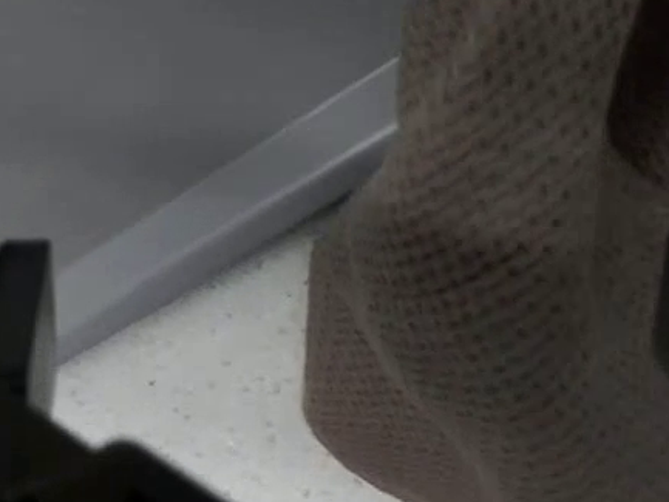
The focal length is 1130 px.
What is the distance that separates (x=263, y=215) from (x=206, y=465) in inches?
4.71

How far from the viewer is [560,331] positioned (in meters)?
0.25

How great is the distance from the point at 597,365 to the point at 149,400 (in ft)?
0.56

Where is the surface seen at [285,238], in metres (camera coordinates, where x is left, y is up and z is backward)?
(0.016, 0.004, -0.346)

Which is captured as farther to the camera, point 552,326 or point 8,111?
point 8,111

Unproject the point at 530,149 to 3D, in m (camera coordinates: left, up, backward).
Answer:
(-0.038, 0.020, -0.230)

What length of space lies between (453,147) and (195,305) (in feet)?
0.49

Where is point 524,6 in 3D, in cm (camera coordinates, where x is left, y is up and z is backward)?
(-3.5, 4.6, -21.5)

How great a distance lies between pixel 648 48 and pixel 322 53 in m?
0.08

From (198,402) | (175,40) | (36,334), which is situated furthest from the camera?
(198,402)

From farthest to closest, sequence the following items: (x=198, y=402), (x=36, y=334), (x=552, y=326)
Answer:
(x=198, y=402)
(x=552, y=326)
(x=36, y=334)

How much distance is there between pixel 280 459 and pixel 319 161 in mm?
130

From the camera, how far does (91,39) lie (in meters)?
0.30

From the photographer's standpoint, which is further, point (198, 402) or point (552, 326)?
point (198, 402)

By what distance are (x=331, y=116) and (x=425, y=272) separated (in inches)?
3.30

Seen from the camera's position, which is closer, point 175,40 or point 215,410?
point 175,40

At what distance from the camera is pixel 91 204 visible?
332 mm

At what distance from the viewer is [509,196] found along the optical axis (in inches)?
9.22

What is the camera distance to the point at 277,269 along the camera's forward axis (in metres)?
0.35

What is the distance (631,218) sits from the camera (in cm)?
29.7

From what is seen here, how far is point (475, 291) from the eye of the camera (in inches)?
9.61

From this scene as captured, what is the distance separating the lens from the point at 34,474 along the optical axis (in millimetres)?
96

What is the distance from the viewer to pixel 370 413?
344 millimetres
